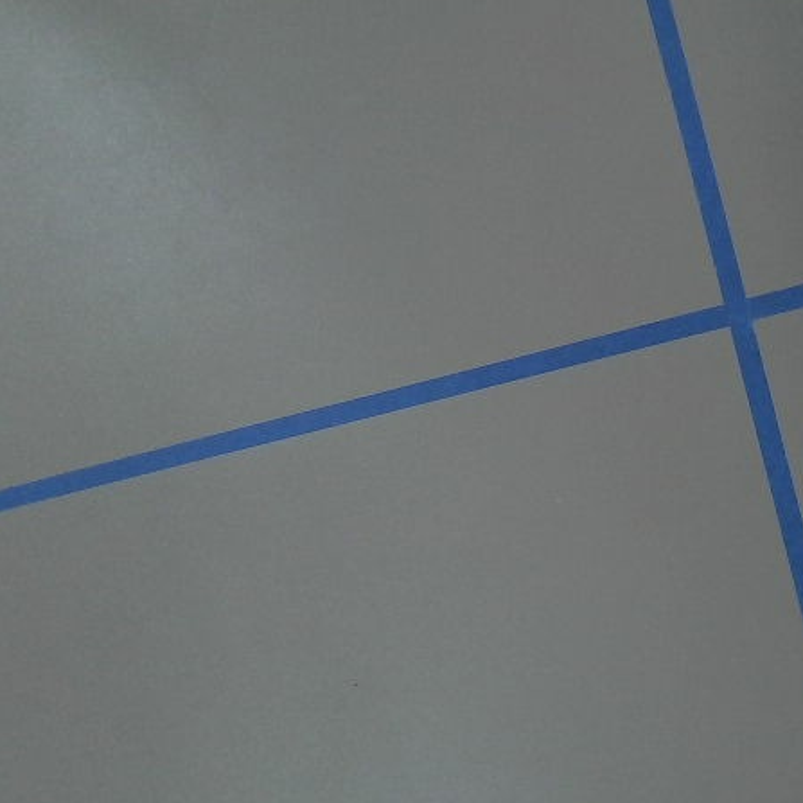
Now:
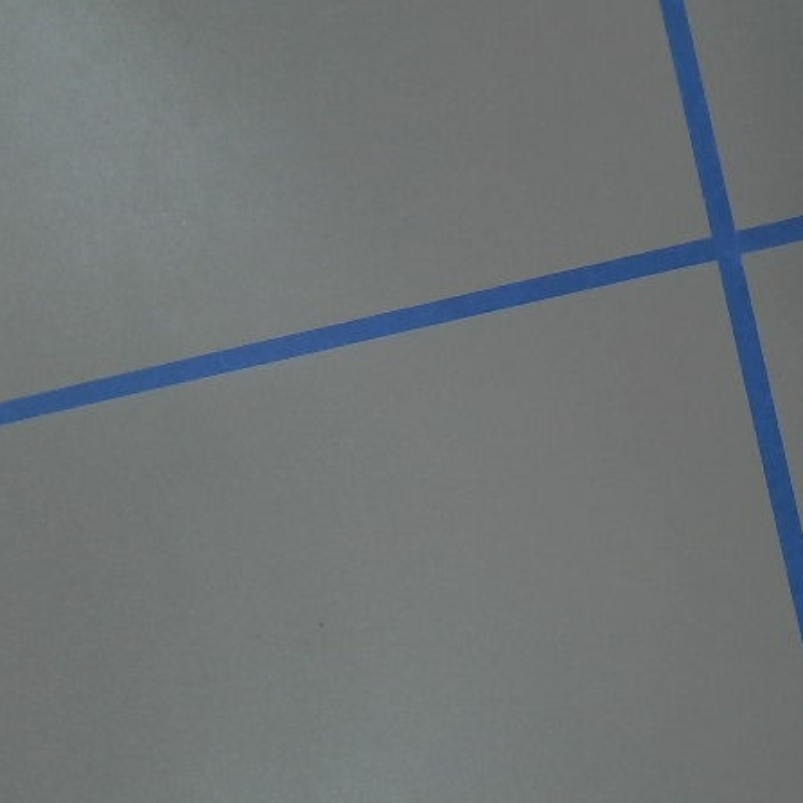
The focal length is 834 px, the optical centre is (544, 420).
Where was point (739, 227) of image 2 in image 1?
[750, 294]
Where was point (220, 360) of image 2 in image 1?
[255, 432]
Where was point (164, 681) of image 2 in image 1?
[208, 742]
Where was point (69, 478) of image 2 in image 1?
[114, 548]
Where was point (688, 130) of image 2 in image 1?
[698, 201]
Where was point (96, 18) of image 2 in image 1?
[130, 110]
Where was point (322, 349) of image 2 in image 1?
[352, 420]
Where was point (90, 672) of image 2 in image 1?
[138, 734]
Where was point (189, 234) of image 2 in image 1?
[223, 313]
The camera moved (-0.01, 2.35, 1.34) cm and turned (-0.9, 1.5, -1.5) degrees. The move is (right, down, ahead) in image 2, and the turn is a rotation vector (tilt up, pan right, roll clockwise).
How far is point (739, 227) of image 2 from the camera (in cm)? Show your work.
Same point in image 1: (750, 294)
Lens distortion: small
With the camera's turn undone = (750, 294) rotated by (0.9, -1.5, 1.5) degrees = (731, 287)
Parallax in y = 287 − 227 = 60 px
Pixels from centre = 287 − 420 = -133 px
Depth = (focal length × move down − pixels from centre × move ahead) ÷ parallax = (834 × 2.35 − (-133) × 1.34) ÷ 60 = (1959.9 − (-178.22)) ÷ 60 = 2138.12 ÷ 60 = 35.6 cm
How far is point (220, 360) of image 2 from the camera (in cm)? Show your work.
Same point in image 1: (255, 432)
Lens distortion: small
With the camera's turn undone = (255, 432) rotated by (0.9, -1.5, 1.5) degrees = (230, 411)
Parallax in y = 411 − 360 = 51 px
Pixels from centre = 411 − 420 = -9 px
Depth = (focal length × move down − pixels from centre × move ahead) ÷ parallax = (834 × 2.35 − (-9) × 1.34) ÷ 51 = (1959.9 − (-12.06)) ÷ 51 = 1971.96 ÷ 51 = 38.7 cm
